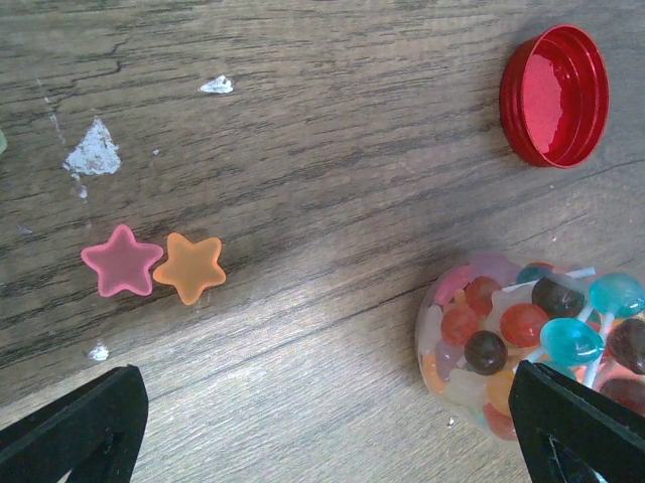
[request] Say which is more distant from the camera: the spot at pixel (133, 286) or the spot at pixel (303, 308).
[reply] The spot at pixel (303, 308).
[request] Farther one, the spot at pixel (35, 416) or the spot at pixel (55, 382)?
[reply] The spot at pixel (55, 382).
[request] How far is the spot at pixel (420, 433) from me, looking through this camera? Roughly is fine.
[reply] 18 centimetres.
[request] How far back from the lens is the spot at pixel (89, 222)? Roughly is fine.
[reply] 11 centimetres.
